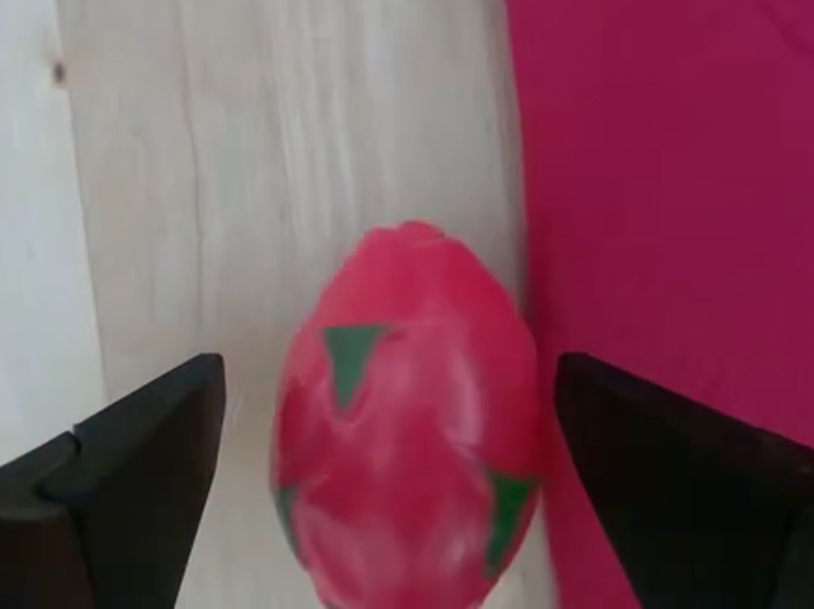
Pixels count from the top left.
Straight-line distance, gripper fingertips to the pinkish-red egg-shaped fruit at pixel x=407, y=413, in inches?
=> roughly 0.8 in
